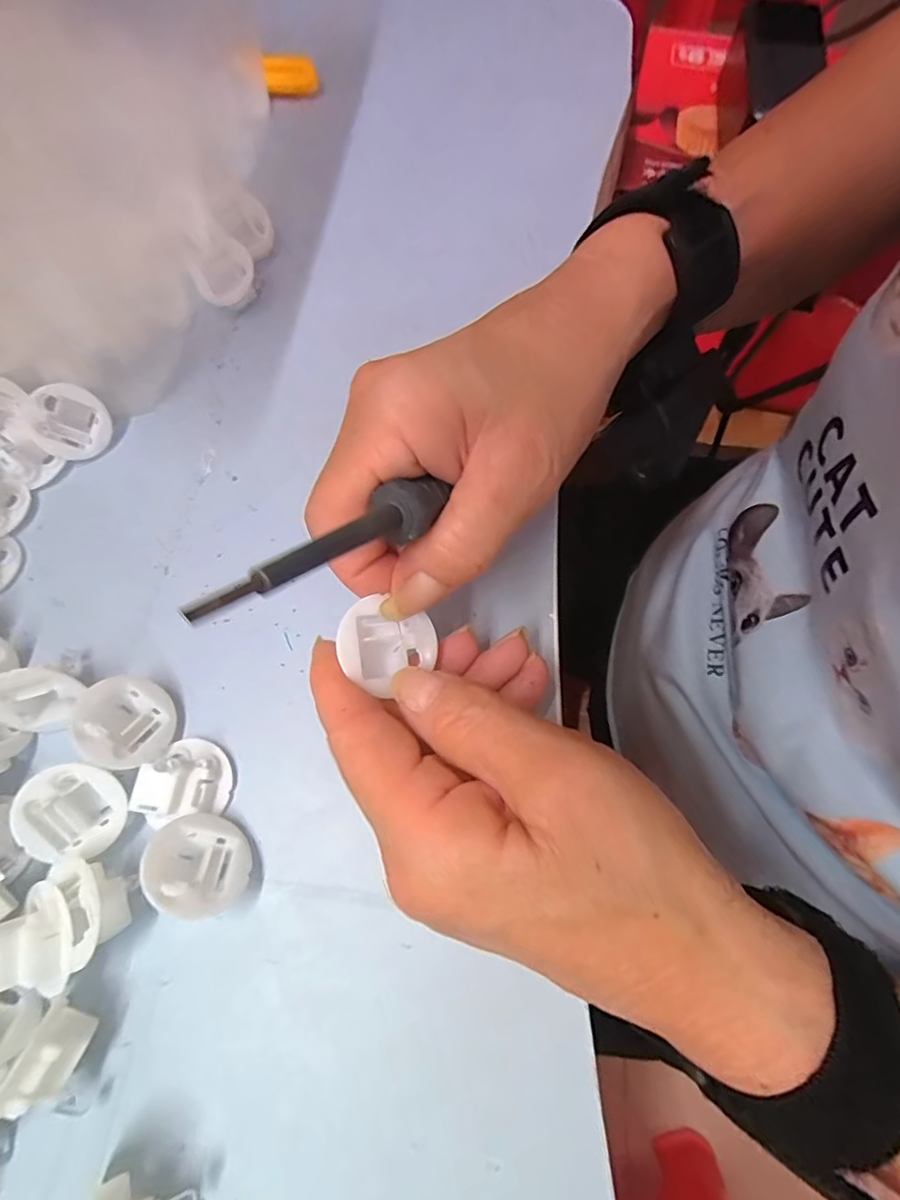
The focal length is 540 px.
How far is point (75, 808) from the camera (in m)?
0.179
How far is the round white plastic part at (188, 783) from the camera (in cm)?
19.2
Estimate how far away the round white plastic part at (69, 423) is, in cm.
25.5
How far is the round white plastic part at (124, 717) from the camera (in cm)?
20.0
